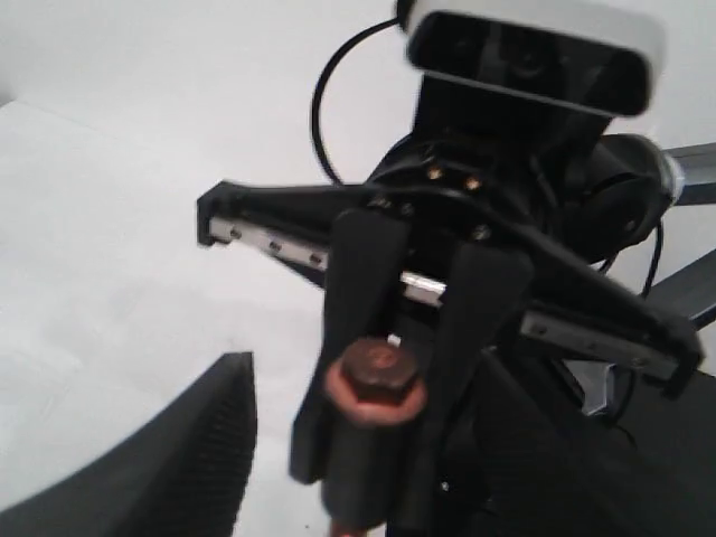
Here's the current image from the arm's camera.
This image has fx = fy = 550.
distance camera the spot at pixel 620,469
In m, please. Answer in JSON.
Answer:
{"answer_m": 0.073}
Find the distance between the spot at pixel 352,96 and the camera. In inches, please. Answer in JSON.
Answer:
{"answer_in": 26.5}
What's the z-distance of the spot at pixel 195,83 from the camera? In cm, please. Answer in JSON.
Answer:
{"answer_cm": 70.1}
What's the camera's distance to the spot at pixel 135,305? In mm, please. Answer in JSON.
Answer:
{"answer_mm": 553}
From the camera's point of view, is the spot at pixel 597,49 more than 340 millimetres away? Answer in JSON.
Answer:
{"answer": false}
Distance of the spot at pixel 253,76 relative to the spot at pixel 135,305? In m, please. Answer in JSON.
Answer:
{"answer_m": 0.311}
